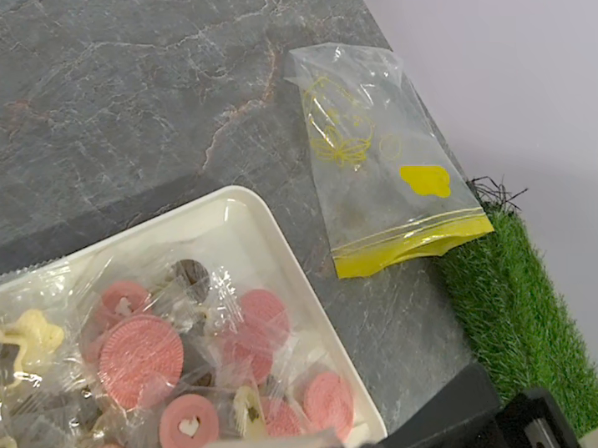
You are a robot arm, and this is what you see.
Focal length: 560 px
Question: What's the physical length of the ziploc bag @ column 398, row 202?
(A) 84.7 cm
(B) 9.6 cm
(C) 41.0 cm
(D) 19.8 cm
Answer: D

Question: Camera distance of the ziploc bag @ column 398, row 202?
(A) 49.5 cm
(B) 27.9 cm
(C) 87.9 cm
Answer: A

